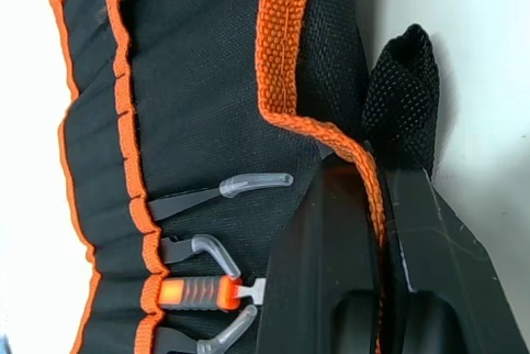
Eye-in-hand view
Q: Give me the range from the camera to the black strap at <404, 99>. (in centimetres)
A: The camera is separated from the black strap at <404, 99> by 8.7 cm.
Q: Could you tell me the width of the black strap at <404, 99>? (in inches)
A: To fit around the black strap at <404, 99>, the fingers should spread 0.5 in.
